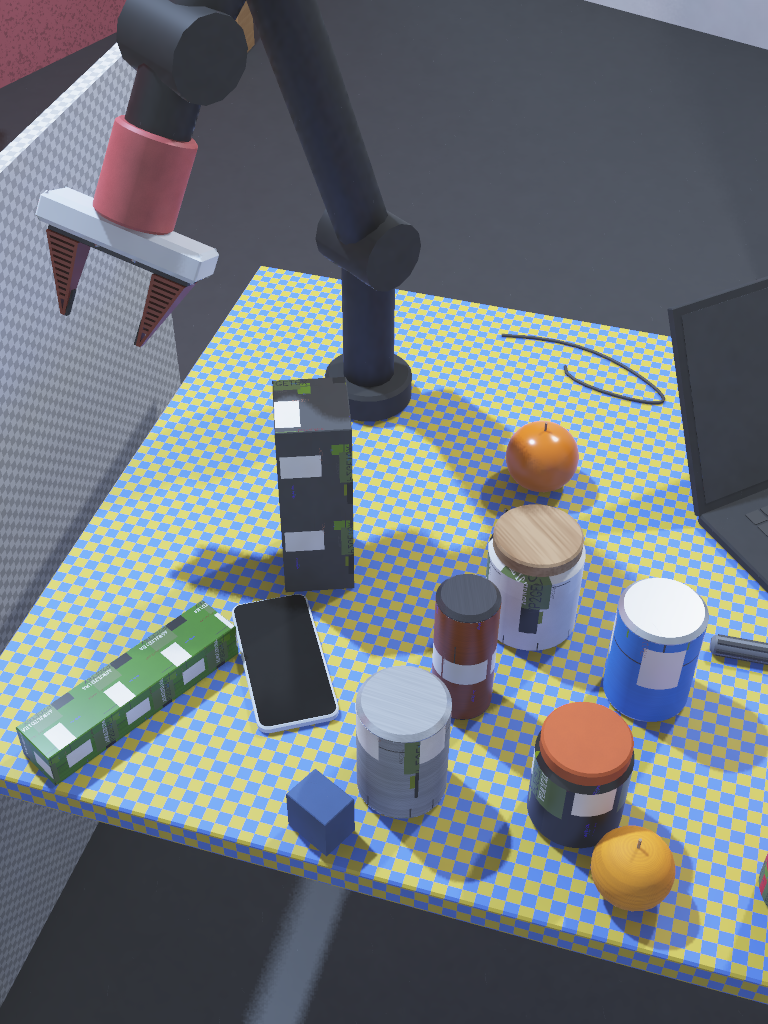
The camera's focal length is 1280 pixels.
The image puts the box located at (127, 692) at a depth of 108 cm.
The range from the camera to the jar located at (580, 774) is 95 cm.
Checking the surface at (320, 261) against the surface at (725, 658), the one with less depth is the surface at (725, 658).
